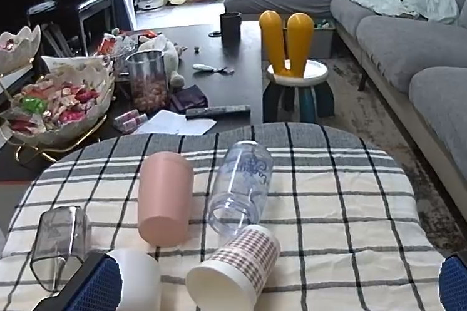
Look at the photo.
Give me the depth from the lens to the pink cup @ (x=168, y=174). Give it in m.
0.466 m
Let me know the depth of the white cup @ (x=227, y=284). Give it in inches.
13.1 in
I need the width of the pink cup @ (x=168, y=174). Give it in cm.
6.6 cm
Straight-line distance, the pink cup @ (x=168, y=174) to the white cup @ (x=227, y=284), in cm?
18.5 cm
